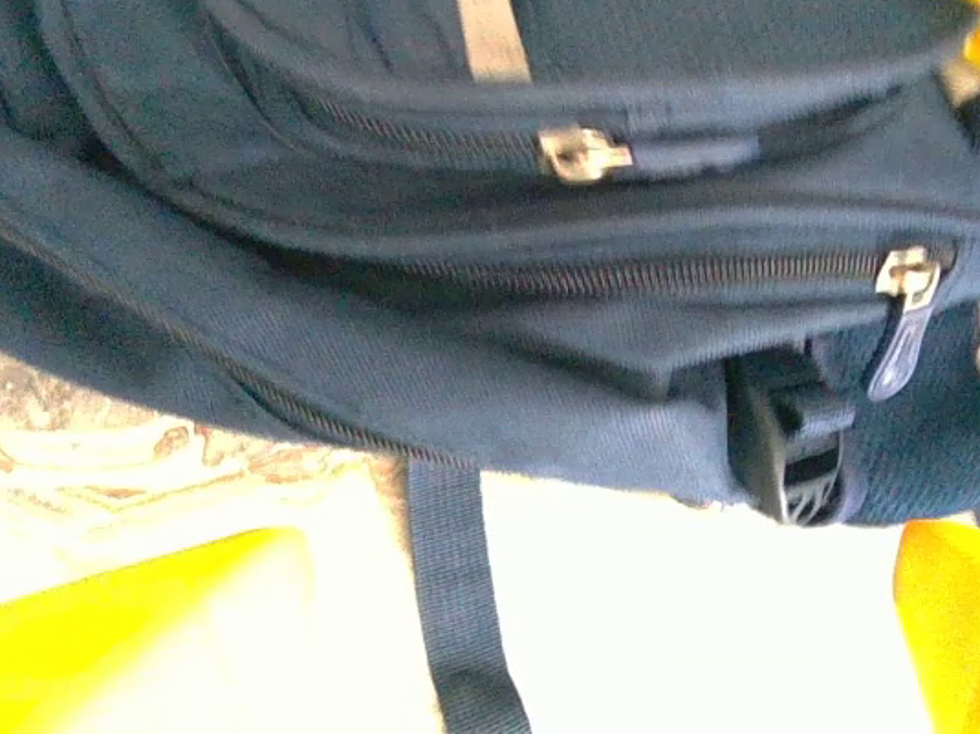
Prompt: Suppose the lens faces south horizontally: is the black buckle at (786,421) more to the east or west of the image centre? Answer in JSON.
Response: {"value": "west"}

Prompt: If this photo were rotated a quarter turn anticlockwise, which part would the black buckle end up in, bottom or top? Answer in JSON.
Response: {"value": "top"}

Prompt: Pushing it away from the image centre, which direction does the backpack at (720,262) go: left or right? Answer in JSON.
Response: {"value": "right"}

